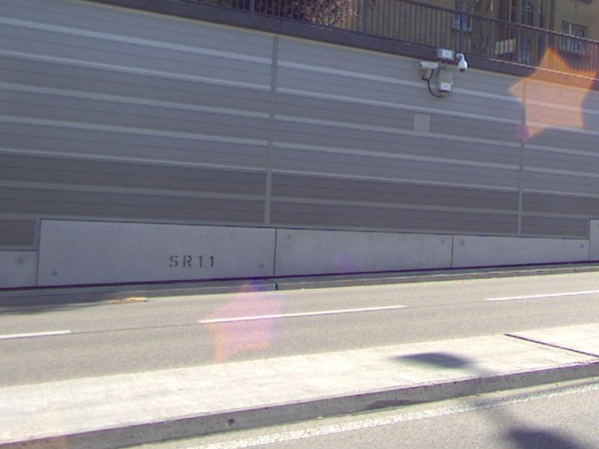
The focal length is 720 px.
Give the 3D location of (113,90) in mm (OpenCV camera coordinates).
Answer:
(-3124, -2240, 13164)

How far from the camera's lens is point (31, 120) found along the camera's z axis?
503 inches

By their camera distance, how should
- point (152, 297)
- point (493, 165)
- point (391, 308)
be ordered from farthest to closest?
point (493, 165) → point (152, 297) → point (391, 308)

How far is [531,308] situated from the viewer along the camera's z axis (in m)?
9.23

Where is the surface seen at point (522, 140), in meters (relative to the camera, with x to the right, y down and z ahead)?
(5.19, -1.88, 16.22)

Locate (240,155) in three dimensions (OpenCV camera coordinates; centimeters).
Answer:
(-105, -126, 1397)

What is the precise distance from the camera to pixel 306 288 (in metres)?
13.1

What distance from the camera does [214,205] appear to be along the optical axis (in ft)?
45.4

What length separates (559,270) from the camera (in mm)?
15079

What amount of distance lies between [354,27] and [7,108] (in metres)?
6.50

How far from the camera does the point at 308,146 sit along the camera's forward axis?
47.2 feet

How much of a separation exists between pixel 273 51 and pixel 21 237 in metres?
5.35

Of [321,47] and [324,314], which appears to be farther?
[321,47]

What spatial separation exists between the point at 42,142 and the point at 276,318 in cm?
575

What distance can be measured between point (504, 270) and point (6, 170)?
961 cm

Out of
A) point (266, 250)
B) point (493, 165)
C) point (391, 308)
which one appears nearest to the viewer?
point (391, 308)

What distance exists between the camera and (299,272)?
1432cm

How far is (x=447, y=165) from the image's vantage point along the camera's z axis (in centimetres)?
1550

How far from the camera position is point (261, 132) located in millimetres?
14066

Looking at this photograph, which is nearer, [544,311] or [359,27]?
[544,311]

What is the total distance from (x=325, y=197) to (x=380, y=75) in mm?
2730

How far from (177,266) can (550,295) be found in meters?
6.66

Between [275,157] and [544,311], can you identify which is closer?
[544,311]
